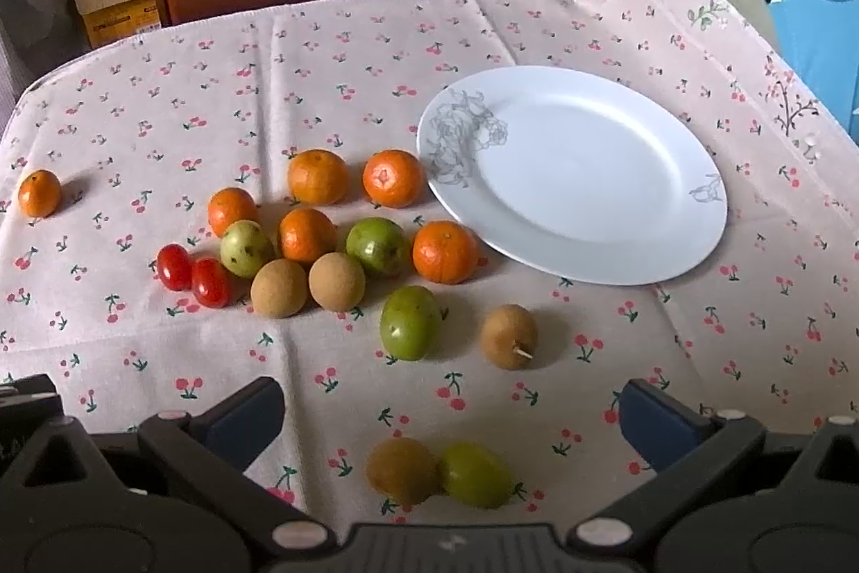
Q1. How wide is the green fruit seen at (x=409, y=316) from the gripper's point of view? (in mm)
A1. 27

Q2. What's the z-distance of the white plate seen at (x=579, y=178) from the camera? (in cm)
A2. 32.2

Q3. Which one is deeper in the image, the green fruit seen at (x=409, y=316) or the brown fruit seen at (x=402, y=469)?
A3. green fruit

